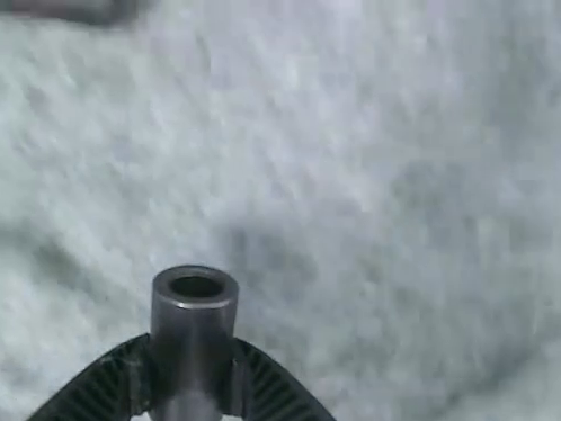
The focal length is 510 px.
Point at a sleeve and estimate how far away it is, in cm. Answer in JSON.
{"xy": [194, 310], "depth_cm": 10.6}
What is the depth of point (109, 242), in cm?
13.6
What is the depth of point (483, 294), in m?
0.144
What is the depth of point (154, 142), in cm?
13.1
